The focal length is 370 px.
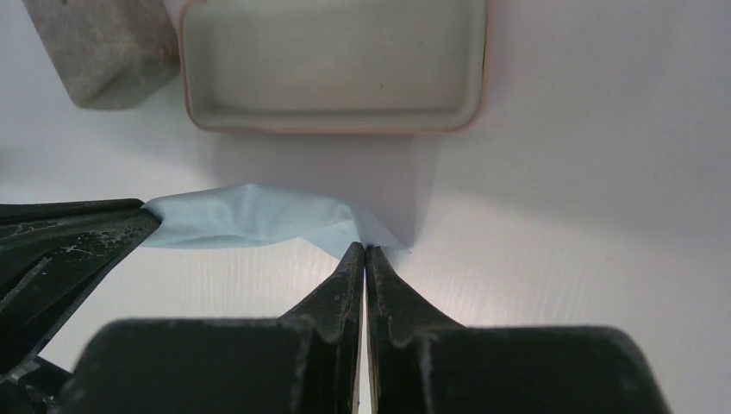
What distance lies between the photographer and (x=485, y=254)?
7.06 inches

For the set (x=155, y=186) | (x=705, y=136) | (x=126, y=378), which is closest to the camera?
(x=126, y=378)

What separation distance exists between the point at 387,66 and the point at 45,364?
42.7cm

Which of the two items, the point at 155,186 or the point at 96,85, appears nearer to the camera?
the point at 96,85

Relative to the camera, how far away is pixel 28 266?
0.139 metres

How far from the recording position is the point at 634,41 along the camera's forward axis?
141 mm

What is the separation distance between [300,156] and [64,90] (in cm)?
19.9

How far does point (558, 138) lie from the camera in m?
0.157

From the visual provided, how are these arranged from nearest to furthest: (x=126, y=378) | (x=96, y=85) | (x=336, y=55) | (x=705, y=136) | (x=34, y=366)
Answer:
(x=126, y=378)
(x=705, y=136)
(x=336, y=55)
(x=96, y=85)
(x=34, y=366)

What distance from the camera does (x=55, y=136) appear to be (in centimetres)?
27.8

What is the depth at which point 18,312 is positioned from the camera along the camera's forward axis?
5.69 inches

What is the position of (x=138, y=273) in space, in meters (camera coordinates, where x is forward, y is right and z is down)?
(0.277, -0.174, 0.050)

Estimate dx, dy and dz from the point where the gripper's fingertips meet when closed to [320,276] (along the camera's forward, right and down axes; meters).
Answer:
(0.068, -0.027, 0.023)

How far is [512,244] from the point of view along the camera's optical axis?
17.4 cm

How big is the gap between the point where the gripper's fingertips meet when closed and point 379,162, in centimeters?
5.7

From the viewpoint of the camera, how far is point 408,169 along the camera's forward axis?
0.605 ft

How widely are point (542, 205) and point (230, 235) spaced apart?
0.471 ft

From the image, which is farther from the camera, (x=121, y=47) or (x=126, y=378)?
(x=121, y=47)

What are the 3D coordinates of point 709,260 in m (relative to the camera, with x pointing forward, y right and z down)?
(0.147, 0.137, 0.021)

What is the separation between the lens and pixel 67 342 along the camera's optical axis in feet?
1.090

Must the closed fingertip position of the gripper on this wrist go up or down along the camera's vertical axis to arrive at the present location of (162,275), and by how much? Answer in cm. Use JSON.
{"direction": "down", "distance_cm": 3.2}

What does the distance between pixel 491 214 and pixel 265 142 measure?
0.129 meters

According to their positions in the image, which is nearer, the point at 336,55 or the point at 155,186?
the point at 336,55

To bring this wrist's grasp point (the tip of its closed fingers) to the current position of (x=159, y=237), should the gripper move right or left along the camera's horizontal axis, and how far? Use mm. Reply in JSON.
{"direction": "left", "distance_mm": 97}

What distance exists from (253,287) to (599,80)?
0.707 ft

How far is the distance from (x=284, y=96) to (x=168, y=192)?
4.49 inches

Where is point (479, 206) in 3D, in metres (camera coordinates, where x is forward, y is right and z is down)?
(0.176, 0.052, 0.000)
